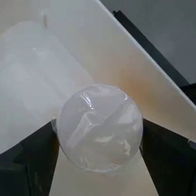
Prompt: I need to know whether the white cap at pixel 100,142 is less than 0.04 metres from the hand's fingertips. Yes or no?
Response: Yes.

